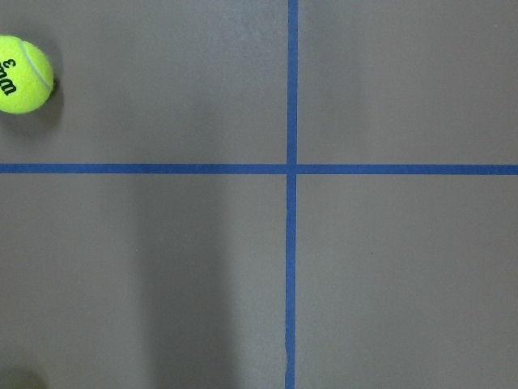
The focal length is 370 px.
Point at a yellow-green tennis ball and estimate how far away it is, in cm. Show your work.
Location: (26, 69)
Edges: (26, 41), (26, 112)
Apparent span = 112 - 41 = 71 px
Actual span: about 6.2 cm
Depth = focal length * actual span / apparent span = 370 * 6.2 / 71 = 32.3 cm
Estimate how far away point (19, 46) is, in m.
0.325
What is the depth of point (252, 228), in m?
0.378
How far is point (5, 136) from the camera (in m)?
0.381
